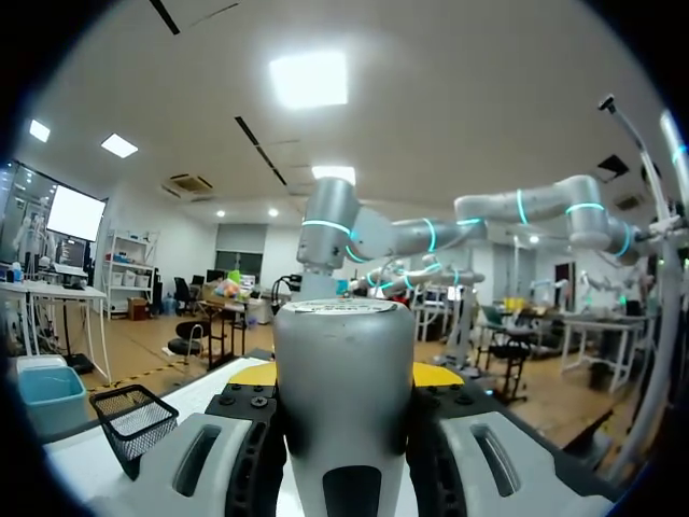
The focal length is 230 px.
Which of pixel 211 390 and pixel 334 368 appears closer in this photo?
pixel 334 368

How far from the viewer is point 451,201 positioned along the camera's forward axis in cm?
359.2

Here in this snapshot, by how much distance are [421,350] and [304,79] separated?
398.1 cm

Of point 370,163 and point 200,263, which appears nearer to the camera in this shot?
point 370,163

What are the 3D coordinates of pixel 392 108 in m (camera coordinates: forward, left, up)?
(1.740, -0.399, 1.485)

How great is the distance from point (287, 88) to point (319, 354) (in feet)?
6.867

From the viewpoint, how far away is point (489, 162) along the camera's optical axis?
7.401ft

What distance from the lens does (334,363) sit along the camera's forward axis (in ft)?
0.208

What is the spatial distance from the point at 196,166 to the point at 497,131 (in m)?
4.010

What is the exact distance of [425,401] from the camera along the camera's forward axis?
6.8 cm

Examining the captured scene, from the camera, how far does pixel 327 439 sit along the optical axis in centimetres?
6.1

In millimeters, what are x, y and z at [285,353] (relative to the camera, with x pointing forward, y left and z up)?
(70, 21, -29)

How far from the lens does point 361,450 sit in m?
0.060

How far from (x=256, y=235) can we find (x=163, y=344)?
11.330 feet

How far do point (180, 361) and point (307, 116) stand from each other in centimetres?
294.9

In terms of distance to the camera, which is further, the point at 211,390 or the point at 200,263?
the point at 200,263

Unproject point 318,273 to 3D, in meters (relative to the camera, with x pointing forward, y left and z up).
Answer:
(0.429, 0.060, -0.012)

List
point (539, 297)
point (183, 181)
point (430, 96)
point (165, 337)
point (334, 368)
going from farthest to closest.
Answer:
point (539, 297) → point (183, 181) → point (165, 337) → point (430, 96) → point (334, 368)

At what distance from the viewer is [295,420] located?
0.067 metres

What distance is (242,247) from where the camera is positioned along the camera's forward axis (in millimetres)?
5029

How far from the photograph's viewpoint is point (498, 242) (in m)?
4.707

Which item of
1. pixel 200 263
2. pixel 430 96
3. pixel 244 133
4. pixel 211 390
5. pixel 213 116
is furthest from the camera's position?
pixel 200 263

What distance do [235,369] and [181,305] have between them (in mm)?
5189
